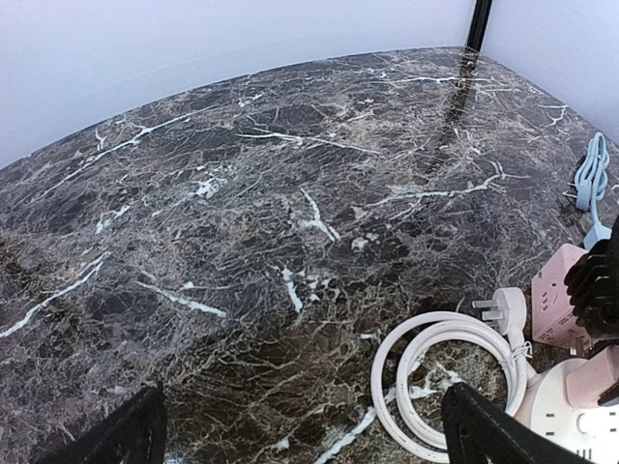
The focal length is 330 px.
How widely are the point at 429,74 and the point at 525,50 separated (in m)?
0.364

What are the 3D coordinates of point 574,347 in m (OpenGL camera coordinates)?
(0.229, -0.096, -0.201)

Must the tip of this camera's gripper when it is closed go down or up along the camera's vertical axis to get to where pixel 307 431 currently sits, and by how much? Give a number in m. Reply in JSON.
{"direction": "down", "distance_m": 0.071}

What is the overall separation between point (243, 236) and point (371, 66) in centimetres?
42.1

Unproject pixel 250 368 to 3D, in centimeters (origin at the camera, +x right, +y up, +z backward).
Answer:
(-3.5, -9.2, -21.0)

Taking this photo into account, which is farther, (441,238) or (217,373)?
(441,238)

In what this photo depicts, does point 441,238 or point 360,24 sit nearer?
point 441,238

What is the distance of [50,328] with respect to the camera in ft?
0.723

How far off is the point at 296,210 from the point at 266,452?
0.204m

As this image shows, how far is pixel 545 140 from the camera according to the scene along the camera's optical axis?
400 millimetres

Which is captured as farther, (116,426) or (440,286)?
(440,286)

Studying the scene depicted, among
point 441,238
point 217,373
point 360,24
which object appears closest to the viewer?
point 217,373

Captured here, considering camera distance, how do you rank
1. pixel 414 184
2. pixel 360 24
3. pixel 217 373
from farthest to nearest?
pixel 360 24 → pixel 414 184 → pixel 217 373

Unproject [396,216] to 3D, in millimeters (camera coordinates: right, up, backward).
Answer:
(87, 16, -298)

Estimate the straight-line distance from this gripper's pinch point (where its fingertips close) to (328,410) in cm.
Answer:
11.7

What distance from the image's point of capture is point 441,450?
168 millimetres

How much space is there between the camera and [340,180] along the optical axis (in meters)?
0.328

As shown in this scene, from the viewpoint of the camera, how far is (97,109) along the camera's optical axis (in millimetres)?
432

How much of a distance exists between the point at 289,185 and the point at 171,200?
11.9 cm

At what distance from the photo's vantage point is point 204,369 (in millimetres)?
209

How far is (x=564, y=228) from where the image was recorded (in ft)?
0.946

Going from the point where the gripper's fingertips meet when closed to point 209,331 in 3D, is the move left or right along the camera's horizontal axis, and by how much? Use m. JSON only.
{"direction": "left", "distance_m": 0.069}

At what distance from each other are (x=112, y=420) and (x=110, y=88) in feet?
1.678

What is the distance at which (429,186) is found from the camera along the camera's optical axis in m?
0.325

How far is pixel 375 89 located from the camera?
1.519ft

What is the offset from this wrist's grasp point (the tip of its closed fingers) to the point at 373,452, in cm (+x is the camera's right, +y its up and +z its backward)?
(4.3, -8.3, -8.0)

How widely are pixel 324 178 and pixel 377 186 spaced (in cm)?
5.4
